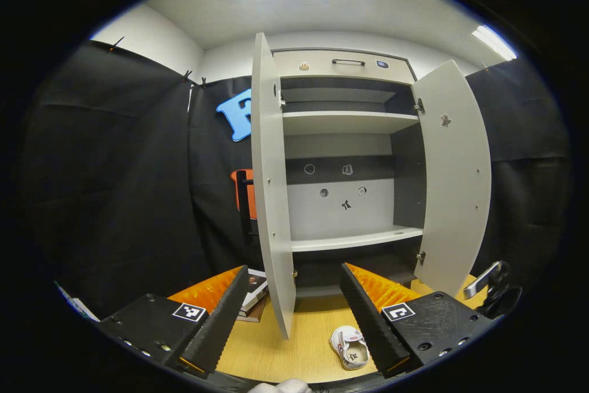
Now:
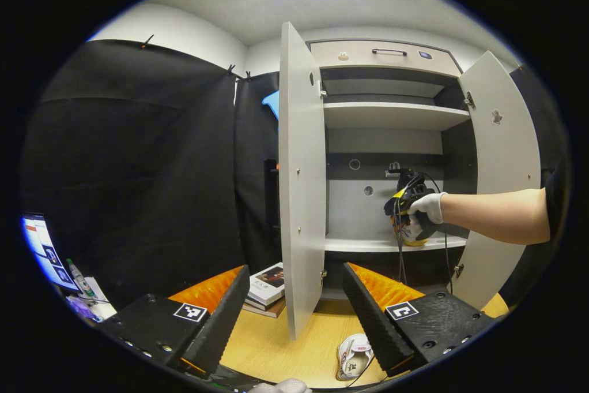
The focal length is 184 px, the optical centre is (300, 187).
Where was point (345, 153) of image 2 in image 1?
[300, 159]
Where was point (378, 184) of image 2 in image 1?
[333, 186]
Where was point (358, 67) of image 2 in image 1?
[317, 77]
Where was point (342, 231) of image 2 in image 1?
[304, 232]
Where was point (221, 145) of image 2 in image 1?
[176, 155]
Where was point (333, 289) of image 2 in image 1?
[306, 288]
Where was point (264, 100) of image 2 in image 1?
[219, 108]
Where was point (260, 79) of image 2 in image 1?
[215, 86]
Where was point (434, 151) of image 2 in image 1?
[384, 152]
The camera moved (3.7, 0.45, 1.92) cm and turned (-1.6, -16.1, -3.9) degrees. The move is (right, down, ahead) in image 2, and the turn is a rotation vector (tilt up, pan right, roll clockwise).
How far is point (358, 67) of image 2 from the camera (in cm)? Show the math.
Same point in image 1: (317, 77)
Lens distortion: too large to triangulate
Depth ≈ 39.1 cm
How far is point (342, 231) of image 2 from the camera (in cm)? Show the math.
Same point in image 1: (304, 232)
Lens distortion: too large to triangulate
Depth ≈ 70.0 cm
